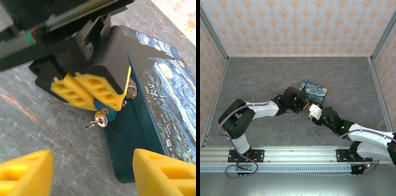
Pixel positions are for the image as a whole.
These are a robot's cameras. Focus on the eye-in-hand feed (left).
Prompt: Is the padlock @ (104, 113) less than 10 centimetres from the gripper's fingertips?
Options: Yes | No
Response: Yes

